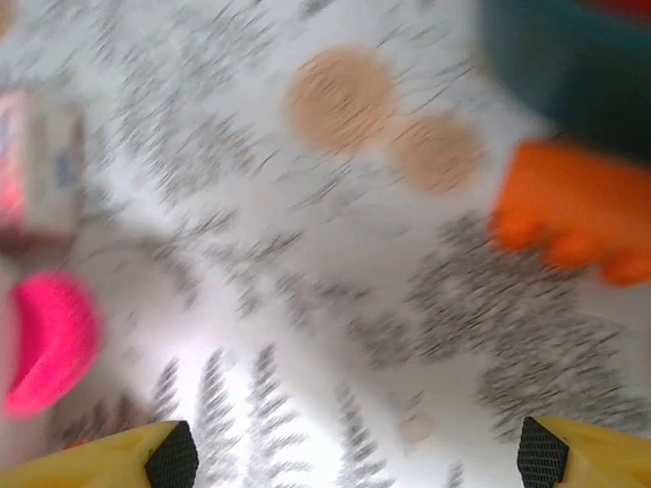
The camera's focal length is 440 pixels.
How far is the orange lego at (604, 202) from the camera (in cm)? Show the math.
Actual span ~ 2.9 cm
Opposite edges: (584, 265), (618, 161)
Span in pixels = sqrt((618 - 584)**2 + (265 - 161)**2) = 109 px
Distance = focal length * actual span / span in pixels = 440 * 2.9 / 109 = 11.7 cm
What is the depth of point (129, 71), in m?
0.181
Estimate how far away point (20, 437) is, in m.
0.130
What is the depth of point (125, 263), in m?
0.169
